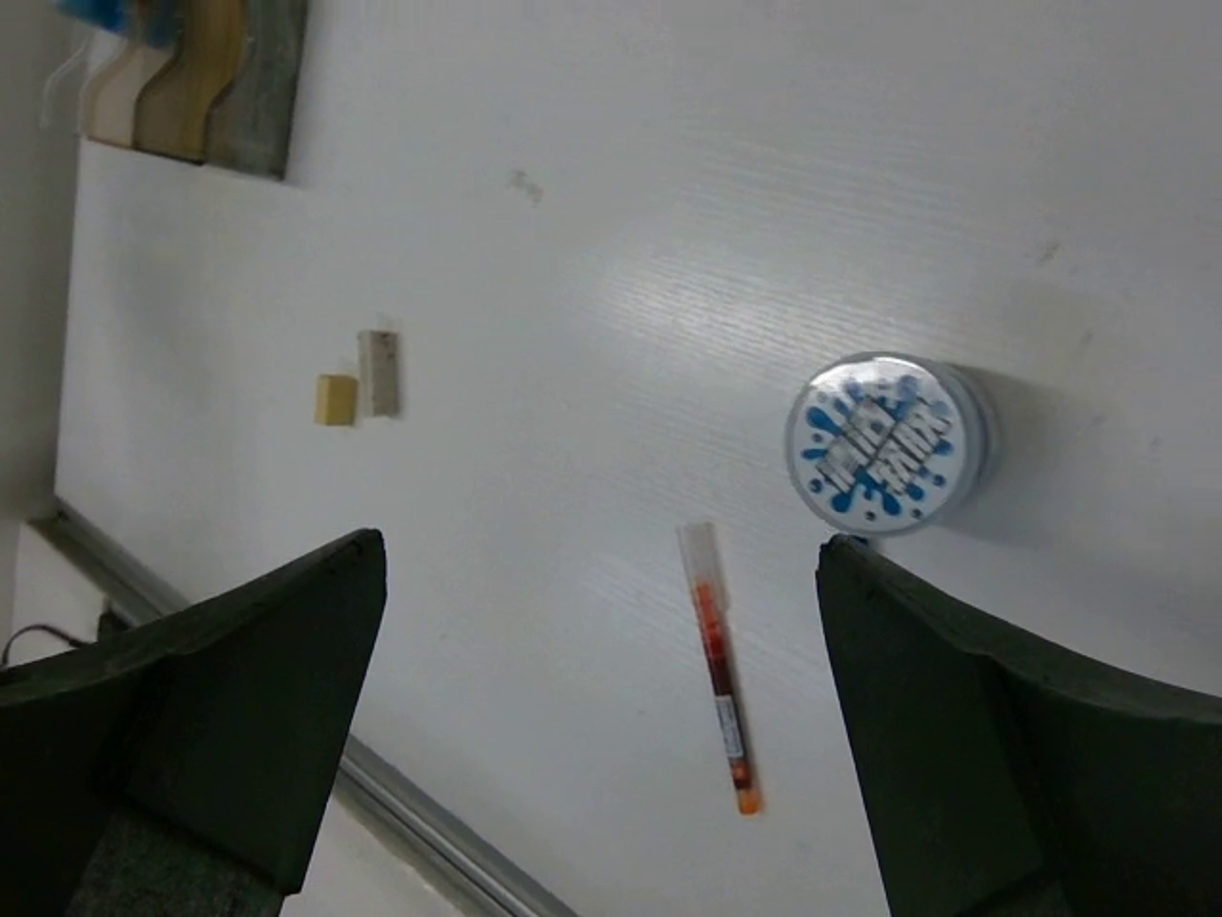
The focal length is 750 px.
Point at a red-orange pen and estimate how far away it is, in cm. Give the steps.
Pixel: (697, 539)
Endpoints: (695, 524), (749, 815)
Size in the image = sqrt((749 - 695)**2 + (815 - 524)**2) = 296 px
Physical size ~ 14.1 cm
Distance = focal length * physical size / size in the image = 750 * 14.1 / 296 = 35.7 cm
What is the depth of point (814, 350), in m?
0.33
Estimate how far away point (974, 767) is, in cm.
8.1
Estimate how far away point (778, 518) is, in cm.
34.5
